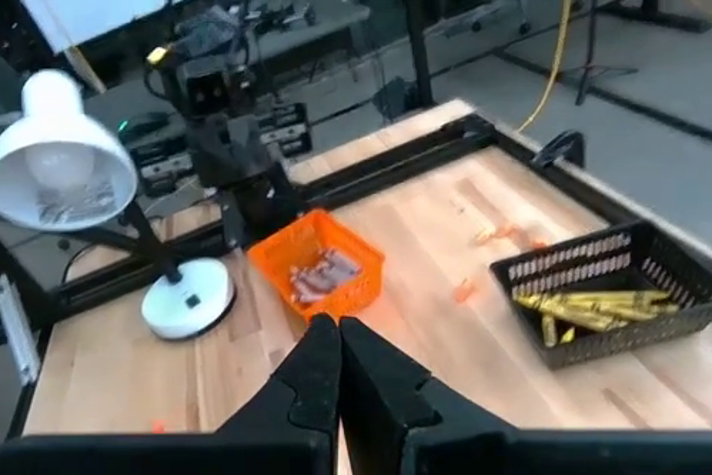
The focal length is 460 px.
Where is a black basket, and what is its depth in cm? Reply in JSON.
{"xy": [627, 257], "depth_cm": 45.0}
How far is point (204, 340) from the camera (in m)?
0.576
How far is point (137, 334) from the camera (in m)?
0.626
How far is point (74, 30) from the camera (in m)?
2.671
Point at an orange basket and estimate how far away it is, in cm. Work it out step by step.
Location: (313, 234)
Endpoints: (283, 299), (356, 235)
Apparent size = √((356 − 283)² + (299 − 235)²) = 97 px
True size ≈ 12.3 cm
Depth = focal length × true size ÷ apparent size = 460 × 12.3 ÷ 97 = 58.3 cm
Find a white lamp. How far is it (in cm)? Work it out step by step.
Location: (59, 186)
Endpoints: (16, 122), (93, 224)
Apparent size = √((93 − 16)² + (224 − 122)²) = 128 px
True size ≈ 12.0 cm
Depth = focal length × true size ÷ apparent size = 460 × 12.0 ÷ 128 = 43.1 cm
